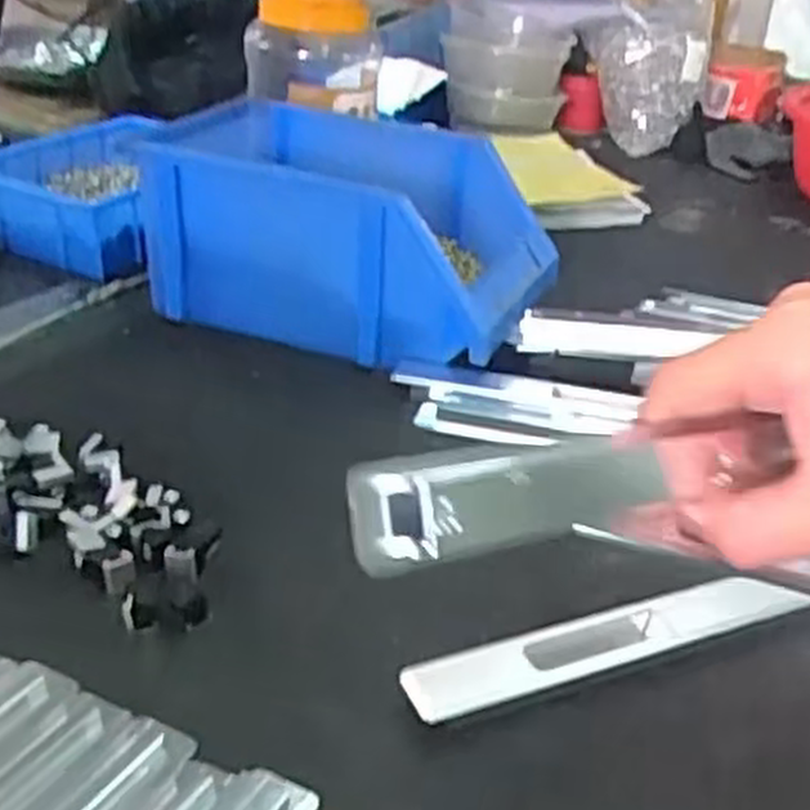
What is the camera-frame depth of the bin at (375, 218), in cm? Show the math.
Edge pixels: (140, 203), (556, 275)
Actual span parallel to the image plane ≈ 27.6 cm
Span in pixels = √((556 − 140)² + (275 − 203)²) = 422 px
Focal length ≈ 1010 px
Distance = focal length × actual span / span in pixels = 1010 × 27.6 / 422 = 66.1 cm
